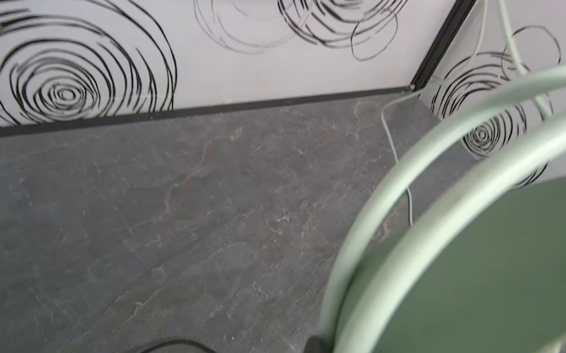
Which is the far one, point (227, 171) or point (173, 304)? -> point (227, 171)
Which is the far one, point (24, 215) or point (467, 66)? -> point (467, 66)
Which is the far one, point (359, 61) or point (218, 53)? -> point (359, 61)
Tell me how far into the scene point (147, 338) sits, measured from the camera. In mm, please. Roughly is fine. -> 391 millimetres.
From point (227, 171), how far is point (467, 66)? In mm, please. Roughly is fine. -> Around 623 millimetres.
Tell me the distance between point (218, 53) and point (147, 338). In mm, please. Roughly is fine. -> It's about 410 millimetres.
What's the length of the vector from point (173, 304) to point (24, 215)? In mm, please. Roughly is fine. -> roughly 196 millimetres
